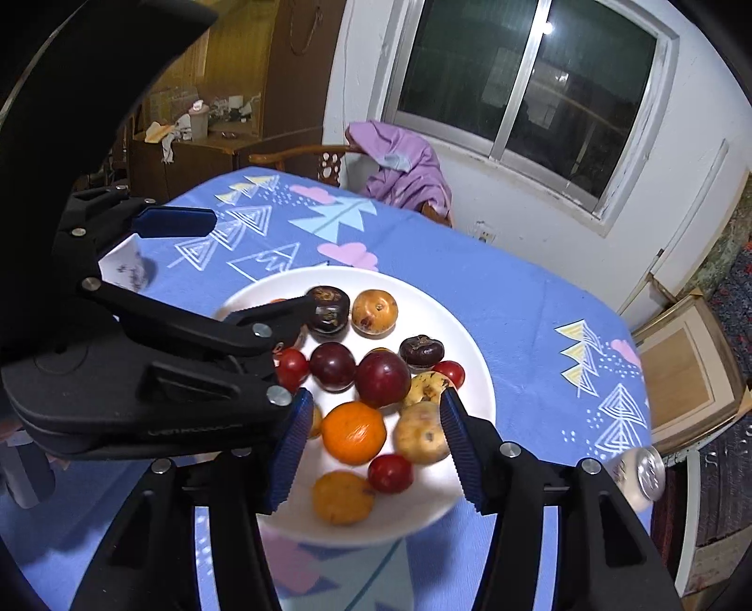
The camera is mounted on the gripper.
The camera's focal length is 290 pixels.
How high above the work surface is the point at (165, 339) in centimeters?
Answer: Its height is 16.6 centimetres.
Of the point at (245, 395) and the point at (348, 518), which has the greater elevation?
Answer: It's the point at (245, 395).
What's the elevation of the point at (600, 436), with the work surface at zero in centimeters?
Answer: It's 0.0 centimetres up.
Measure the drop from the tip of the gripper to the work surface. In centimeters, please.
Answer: The tips are 11.2 centimetres up.
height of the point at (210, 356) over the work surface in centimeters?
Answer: Its height is 15.6 centimetres.
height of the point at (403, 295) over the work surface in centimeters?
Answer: It's 2.7 centimetres up.
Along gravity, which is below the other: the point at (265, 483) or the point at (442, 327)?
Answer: The point at (442, 327) is lower.
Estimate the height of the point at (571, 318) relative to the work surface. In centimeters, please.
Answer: Its height is 0.0 centimetres.
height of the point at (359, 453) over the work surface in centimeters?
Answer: It's 3.9 centimetres up.
